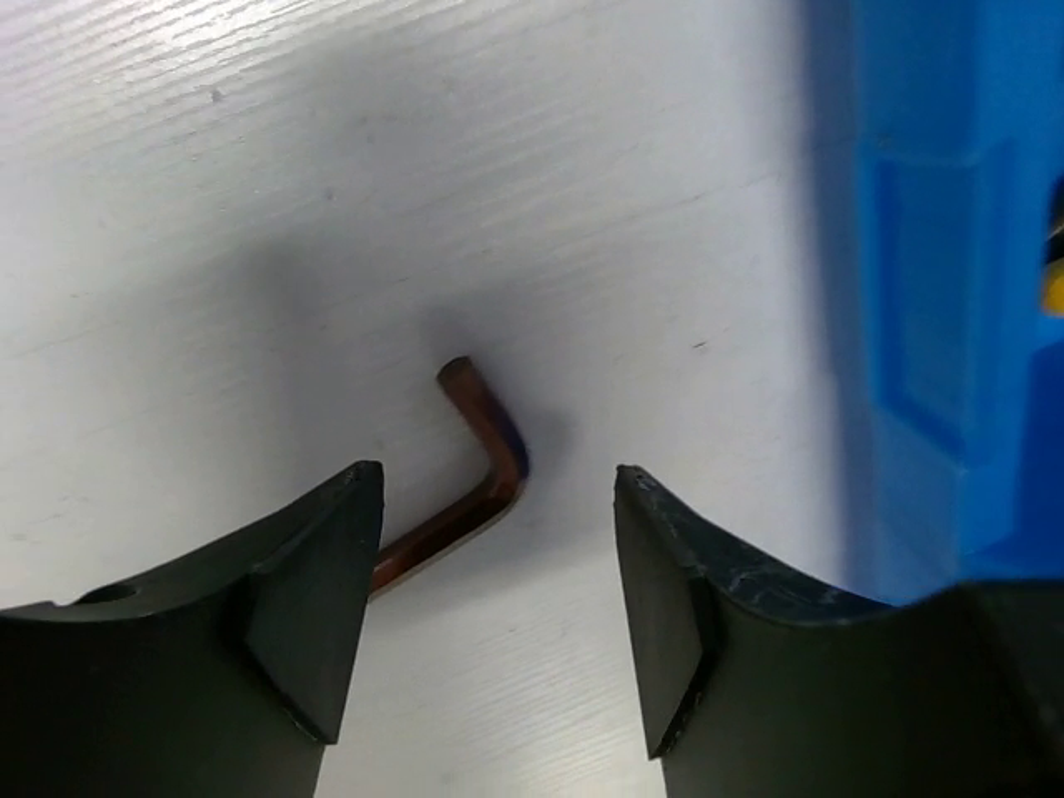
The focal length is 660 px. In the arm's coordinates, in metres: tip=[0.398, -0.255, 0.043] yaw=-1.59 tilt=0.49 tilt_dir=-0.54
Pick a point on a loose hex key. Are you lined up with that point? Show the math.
Loose hex key: pixel (502, 474)
Where the gripper would land: (477, 432)
Error right in the picture ~ 0.007 m
Error up in the picture ~ -0.014 m
Picture right, in the arm's axes = (cos(yaw), sin(yaw)) = (cos(-1.59), sin(-1.59)) = (-0.019, -1.000)
Picture up, in the arm's axes = (-sin(yaw), cos(yaw)) = (1.000, -0.019)
Move = error right * picture right + error up * picture up = 0.007 * (-0.019, -1.000) + (-0.014) * (1.000, -0.019) = (-0.014, -0.007) m
Goal = tip + move = (0.398, -0.255) + (-0.014, -0.007) = (0.384, -0.262) m
Length of the move = sqrt((-0.014)**2 + (-0.007)**2) = 0.016 m
Lined up (within 0.02 m)? 0.016 < 0.02, so yes
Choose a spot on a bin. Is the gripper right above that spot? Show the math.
Bin: pixel (950, 250)
Where the gripper would land: (477, 432)
Error right in the picture ~ 0.087 m
Error up in the picture ~ 0.053 m
Picture right, in the arm's axes = (cos(yaw), sin(yaw)) = (cos(-1.59), sin(-1.59)) = (-0.019, -1.000)
Picture up, in the arm's axes = (-sin(yaw), cos(yaw)) = (1.000, -0.019)
Move = error right * picture right + error up * picture up = 0.087 * (-0.019, -1.000) + 0.053 * (1.000, -0.019) = (0.051, -0.088) m
Goal = tip + move = (0.398, -0.255) + (0.051, -0.088) = (0.449, -0.343) m
Length of the move = sqrt(0.051**2 + (-0.088)**2) = 0.102 m
Lined up (within 0.02 m)? 0.102 >= 0.02, so no
